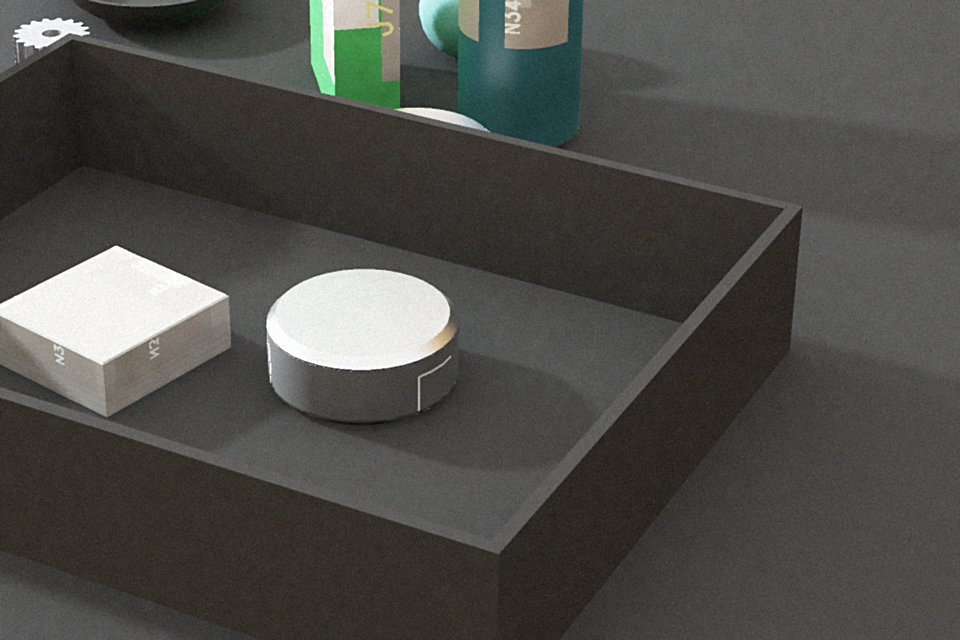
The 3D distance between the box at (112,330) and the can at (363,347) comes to 114 millimetres.
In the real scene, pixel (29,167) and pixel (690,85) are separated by 382 millimetres, point to point.
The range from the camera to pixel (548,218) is 1130 millimetres.
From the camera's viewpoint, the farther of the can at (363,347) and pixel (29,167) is pixel (29,167).
